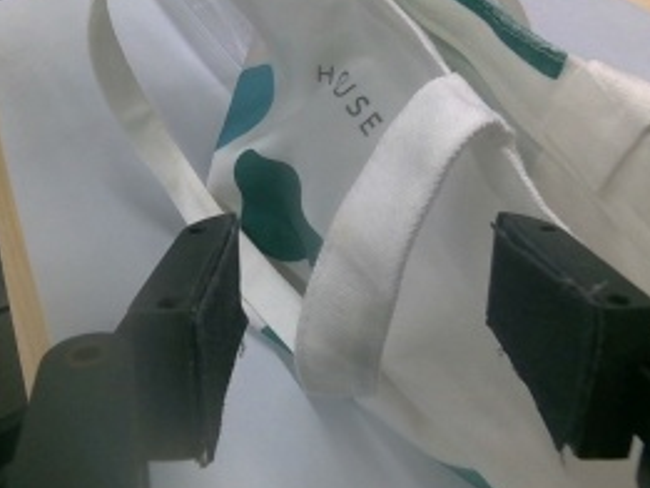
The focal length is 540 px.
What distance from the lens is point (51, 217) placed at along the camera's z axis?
37.8 cm

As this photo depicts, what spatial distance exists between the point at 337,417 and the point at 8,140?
1.161ft

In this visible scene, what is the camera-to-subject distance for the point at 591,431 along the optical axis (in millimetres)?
78

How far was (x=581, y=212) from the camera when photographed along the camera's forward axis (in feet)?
0.457

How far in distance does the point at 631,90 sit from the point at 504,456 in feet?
0.457

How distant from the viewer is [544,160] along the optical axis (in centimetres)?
14.5

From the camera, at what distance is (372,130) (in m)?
0.211

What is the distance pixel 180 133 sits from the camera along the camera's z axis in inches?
16.12

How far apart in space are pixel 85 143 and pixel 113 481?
1.360ft

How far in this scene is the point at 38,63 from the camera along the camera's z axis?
49.1 centimetres

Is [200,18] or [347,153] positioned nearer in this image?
[347,153]

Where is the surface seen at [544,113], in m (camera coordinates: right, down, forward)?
(0.058, -0.035, 0.143)

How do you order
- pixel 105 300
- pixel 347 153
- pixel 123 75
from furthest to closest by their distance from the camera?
pixel 105 300
pixel 123 75
pixel 347 153

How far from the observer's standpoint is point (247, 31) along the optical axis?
468mm

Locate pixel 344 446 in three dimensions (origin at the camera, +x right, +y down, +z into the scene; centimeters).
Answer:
(1.0, 9.8, 26.5)

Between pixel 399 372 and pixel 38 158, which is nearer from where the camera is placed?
pixel 399 372

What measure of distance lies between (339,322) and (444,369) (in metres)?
0.097

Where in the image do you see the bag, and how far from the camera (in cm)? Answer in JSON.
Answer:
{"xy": [414, 210], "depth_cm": 10.3}
